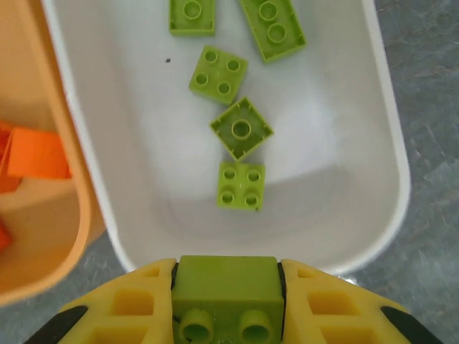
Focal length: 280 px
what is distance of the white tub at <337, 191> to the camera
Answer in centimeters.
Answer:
Somewhere near 20.3 cm.
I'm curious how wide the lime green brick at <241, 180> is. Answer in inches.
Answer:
Roughly 1.2 in.
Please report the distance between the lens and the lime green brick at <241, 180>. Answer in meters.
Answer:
Maybe 0.190 m.
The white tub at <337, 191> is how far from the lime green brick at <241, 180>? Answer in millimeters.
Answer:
Somewhere around 72 mm.
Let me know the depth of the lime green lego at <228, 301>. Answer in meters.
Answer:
The depth is 0.068 m.
